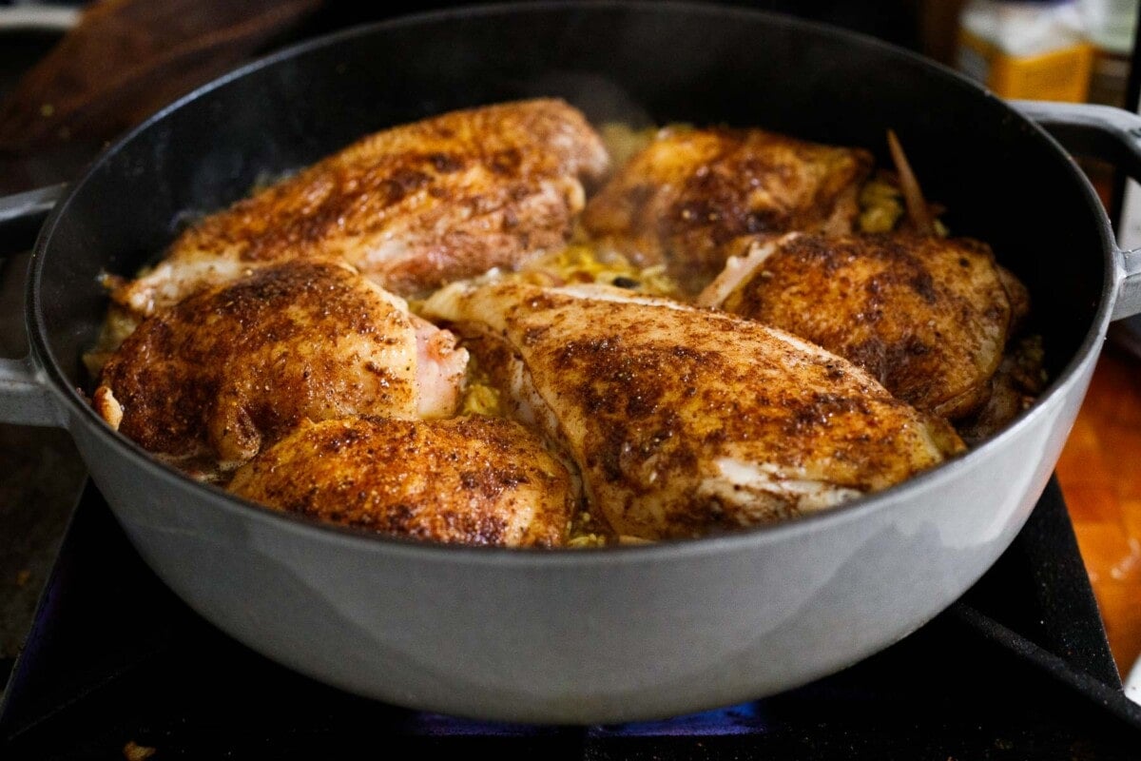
<question>Say the depth of the yellow box at <1028, 69>.
A: 156.6 centimetres
B: 32.8 centimetres
C: 342.3 centimetres
D: 71.6 centimetres</question>
<answer>D</answer>
